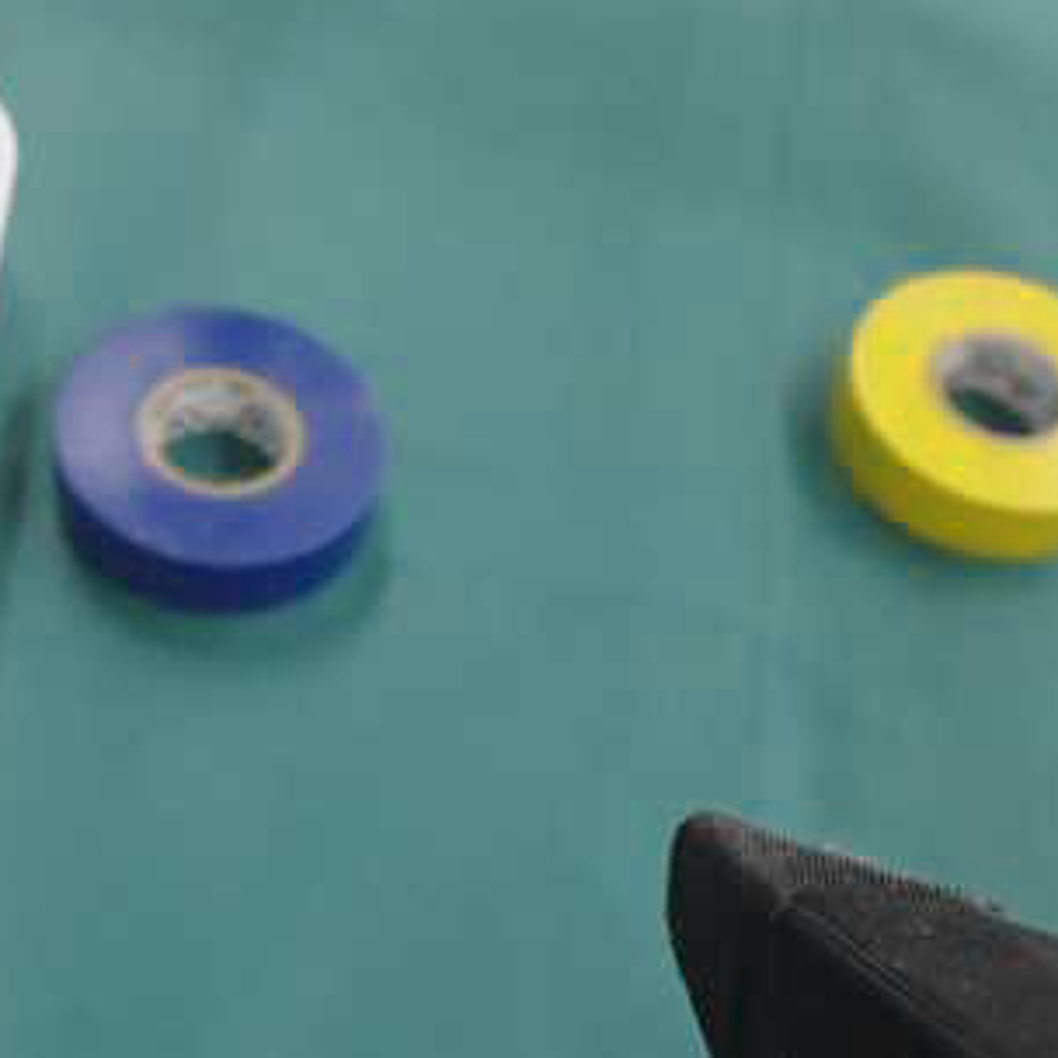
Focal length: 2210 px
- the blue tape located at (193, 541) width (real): 7.2 cm
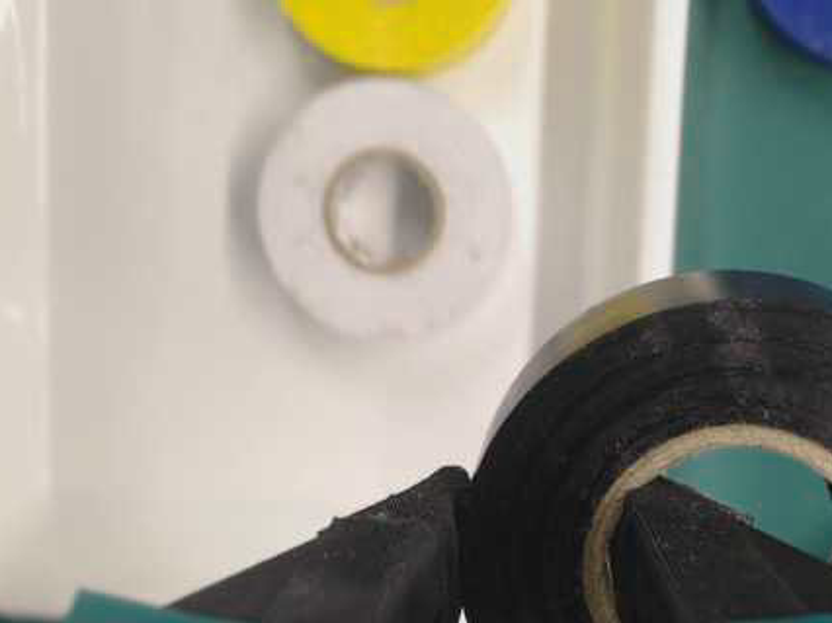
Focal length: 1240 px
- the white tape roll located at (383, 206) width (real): 7.6 cm
